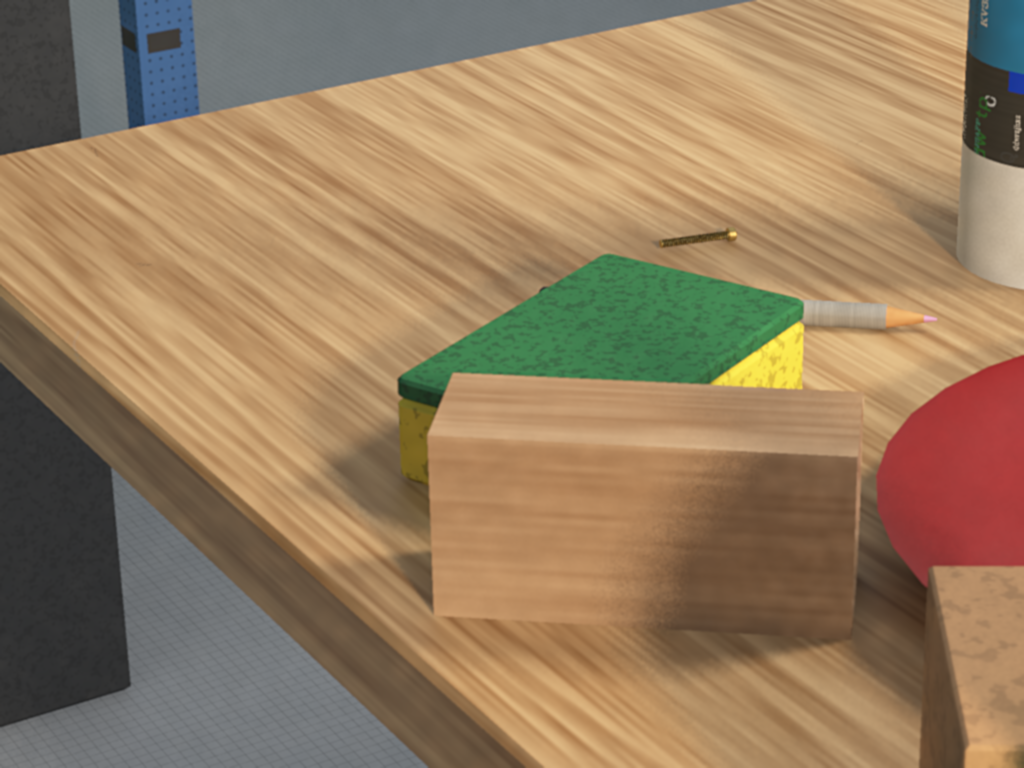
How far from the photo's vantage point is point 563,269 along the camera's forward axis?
90.4 cm

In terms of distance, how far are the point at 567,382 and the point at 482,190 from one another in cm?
27.2

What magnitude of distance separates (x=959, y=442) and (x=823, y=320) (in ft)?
0.37

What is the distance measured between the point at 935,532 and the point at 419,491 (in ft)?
0.47

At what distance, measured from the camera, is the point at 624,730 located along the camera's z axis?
25.66 inches

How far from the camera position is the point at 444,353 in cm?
77.1

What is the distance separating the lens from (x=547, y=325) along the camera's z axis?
0.79 metres

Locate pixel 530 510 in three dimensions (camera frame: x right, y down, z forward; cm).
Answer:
(0.5, 3.1, 68.5)

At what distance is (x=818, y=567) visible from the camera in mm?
680

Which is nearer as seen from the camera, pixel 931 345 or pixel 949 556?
pixel 949 556

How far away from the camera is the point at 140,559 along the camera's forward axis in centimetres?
213.5

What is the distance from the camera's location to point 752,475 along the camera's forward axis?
0.67 meters

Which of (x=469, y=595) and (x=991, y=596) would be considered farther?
(x=469, y=595)

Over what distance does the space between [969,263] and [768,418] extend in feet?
0.76

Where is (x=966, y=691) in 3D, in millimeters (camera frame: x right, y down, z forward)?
(86, 58, 529)

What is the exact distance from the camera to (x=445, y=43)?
326.3 cm

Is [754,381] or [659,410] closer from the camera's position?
[659,410]
